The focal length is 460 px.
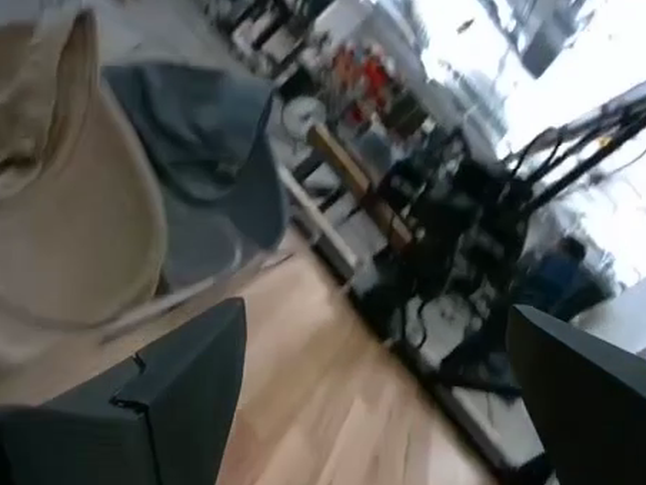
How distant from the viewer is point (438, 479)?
0.564 meters

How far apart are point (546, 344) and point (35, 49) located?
325 mm

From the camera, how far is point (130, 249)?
29.9cm

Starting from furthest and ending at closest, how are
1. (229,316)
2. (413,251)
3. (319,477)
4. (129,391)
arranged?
(413,251) → (319,477) → (229,316) → (129,391)

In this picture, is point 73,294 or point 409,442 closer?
point 73,294

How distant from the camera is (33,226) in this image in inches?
10.71

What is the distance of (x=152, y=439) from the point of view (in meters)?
0.063

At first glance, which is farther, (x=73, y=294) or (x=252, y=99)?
(x=252, y=99)

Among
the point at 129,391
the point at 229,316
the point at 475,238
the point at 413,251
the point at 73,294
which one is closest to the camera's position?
the point at 129,391

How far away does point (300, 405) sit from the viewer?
44.4 centimetres

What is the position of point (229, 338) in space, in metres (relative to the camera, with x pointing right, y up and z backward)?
(-0.018, -0.019, -0.092)

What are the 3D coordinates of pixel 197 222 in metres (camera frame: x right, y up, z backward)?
(-0.118, 0.019, -0.447)

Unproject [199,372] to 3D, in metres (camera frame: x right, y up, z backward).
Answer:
(-0.020, -0.022, -0.078)

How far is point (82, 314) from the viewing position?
0.269 metres

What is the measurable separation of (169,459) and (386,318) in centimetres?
69.8

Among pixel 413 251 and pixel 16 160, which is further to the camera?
pixel 413 251

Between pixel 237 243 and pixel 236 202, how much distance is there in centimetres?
4.0

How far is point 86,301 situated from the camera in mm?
274

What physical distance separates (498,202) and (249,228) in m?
0.338

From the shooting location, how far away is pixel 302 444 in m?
0.404

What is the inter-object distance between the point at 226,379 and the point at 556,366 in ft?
0.208

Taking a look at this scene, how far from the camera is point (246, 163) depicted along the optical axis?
45.3cm

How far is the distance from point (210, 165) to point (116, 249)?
17.6cm
